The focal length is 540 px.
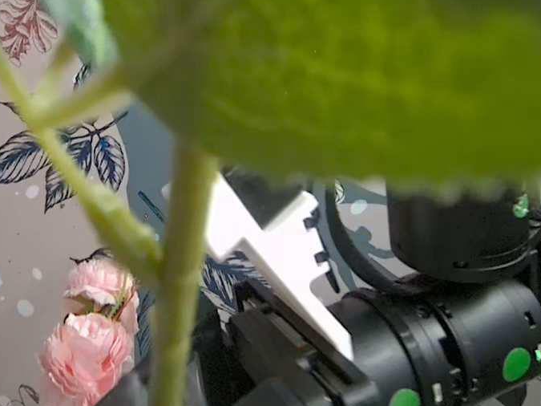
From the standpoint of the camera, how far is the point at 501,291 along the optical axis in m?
0.285

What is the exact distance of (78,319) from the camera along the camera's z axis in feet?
1.372

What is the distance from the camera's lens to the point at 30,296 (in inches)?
28.39

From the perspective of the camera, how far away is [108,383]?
409 millimetres

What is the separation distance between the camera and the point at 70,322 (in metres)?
0.412

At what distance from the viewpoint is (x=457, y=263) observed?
0.889 ft

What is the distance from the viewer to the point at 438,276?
273 mm
